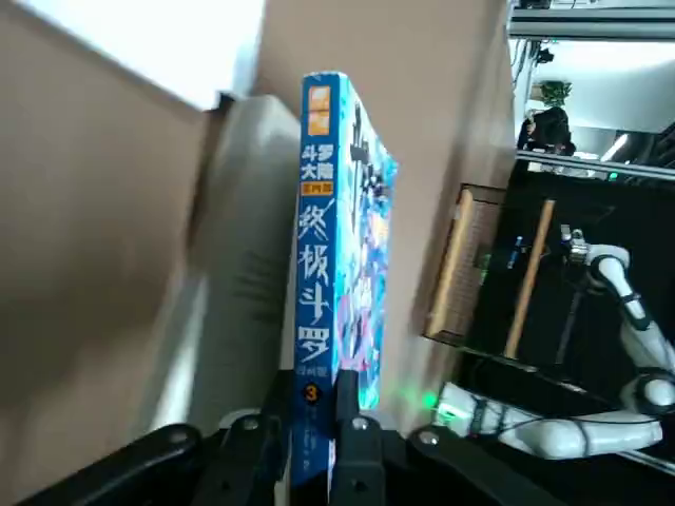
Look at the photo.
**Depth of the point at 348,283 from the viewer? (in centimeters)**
15.7 cm.

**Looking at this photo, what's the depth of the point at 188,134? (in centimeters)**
16.6 cm.

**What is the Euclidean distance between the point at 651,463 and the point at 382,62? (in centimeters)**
211.1 cm.

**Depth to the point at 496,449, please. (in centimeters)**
152.2 cm.

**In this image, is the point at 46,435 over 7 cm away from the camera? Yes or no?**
Yes.

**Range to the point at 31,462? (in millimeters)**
139 mm.

